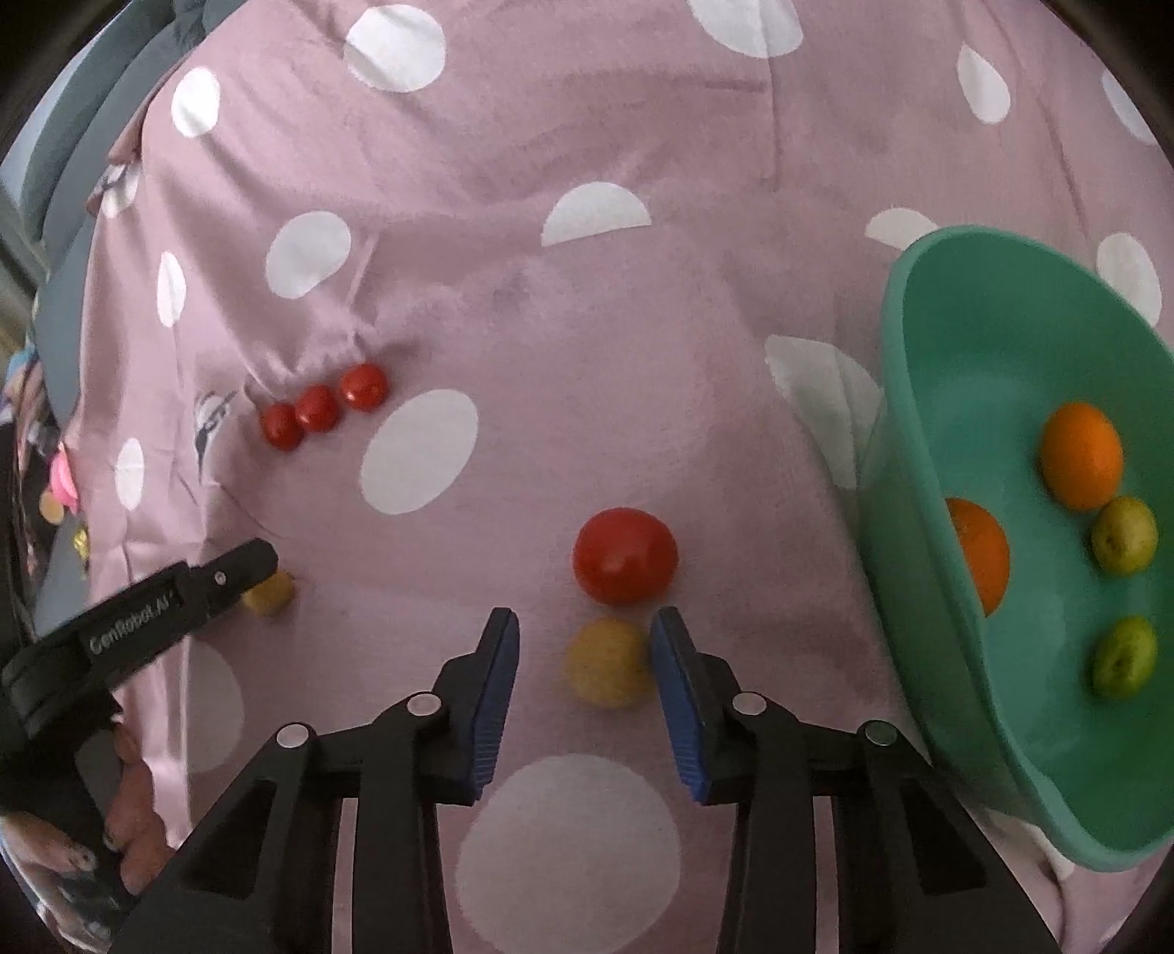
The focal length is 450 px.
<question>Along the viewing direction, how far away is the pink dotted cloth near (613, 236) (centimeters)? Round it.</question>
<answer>20 cm</answer>
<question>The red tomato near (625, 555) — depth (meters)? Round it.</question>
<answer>0.13 m</answer>
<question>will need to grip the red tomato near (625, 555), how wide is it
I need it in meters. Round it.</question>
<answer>0.03 m</answer>
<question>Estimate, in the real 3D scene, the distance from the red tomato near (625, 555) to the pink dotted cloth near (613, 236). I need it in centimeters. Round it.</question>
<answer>16 cm</answer>
